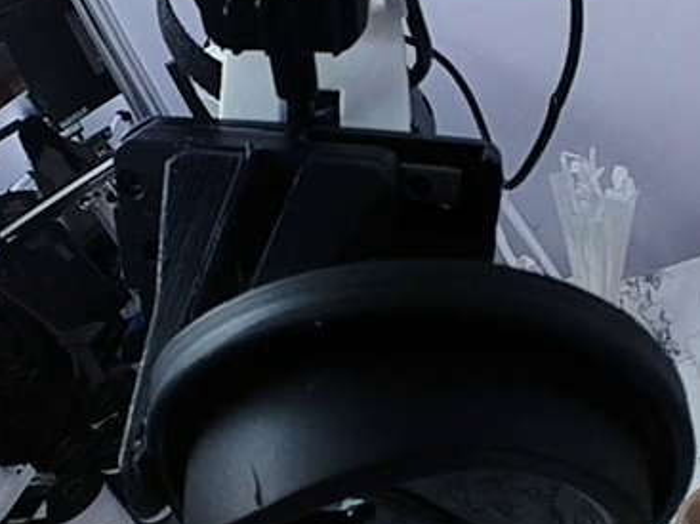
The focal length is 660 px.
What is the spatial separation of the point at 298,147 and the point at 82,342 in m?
2.341

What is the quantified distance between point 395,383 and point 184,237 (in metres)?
0.069

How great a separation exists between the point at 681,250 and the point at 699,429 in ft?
1.083

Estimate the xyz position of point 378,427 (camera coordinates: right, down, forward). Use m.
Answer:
(0.003, 0.019, 0.072)

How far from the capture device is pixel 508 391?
0.074 meters

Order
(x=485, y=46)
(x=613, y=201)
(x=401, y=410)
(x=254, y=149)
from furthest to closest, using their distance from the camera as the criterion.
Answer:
(x=485, y=46)
(x=613, y=201)
(x=254, y=149)
(x=401, y=410)

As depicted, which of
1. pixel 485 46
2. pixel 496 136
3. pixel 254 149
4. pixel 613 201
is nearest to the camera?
pixel 254 149

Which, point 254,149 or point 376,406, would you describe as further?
point 254,149

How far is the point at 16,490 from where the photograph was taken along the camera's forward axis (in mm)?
974

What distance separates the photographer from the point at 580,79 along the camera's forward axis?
69.6 cm

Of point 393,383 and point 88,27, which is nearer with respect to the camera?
point 393,383

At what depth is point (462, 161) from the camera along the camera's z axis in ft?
0.521

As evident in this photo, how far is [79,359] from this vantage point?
2245mm

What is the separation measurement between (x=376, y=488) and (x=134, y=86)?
86.2 centimetres

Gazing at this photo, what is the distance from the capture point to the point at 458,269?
0.258 ft

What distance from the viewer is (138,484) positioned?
0.320ft

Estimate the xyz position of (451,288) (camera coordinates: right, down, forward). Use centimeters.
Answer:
(1.2, 0.3, 7.6)

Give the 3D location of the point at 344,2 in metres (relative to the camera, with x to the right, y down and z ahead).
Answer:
(-0.002, -0.053, 0.128)

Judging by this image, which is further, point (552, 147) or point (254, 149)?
point (552, 147)

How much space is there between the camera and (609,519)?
7.9 centimetres

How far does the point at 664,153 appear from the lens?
2.342 ft

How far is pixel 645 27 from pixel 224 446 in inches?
28.23

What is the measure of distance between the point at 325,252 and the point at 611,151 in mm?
693
